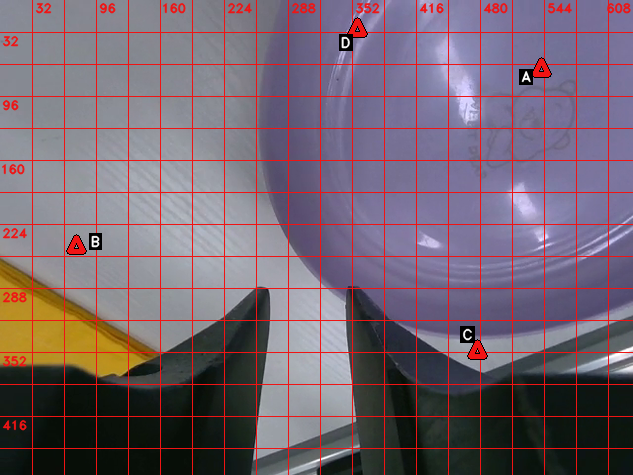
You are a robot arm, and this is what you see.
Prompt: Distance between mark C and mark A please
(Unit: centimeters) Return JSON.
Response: {"estimate_cm": 16.7}

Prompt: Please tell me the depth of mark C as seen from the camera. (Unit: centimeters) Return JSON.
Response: {"estimate_cm": 23.9}

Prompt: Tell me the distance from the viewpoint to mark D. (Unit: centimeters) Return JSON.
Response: {"estimate_cm": 12.5}

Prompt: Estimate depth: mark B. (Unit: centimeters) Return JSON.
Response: {"estimate_cm": 18.6}

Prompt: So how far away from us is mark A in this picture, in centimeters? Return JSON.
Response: {"estimate_cm": 13.5}

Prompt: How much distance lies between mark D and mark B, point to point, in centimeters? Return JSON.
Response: {"estimate_cm": 16.0}

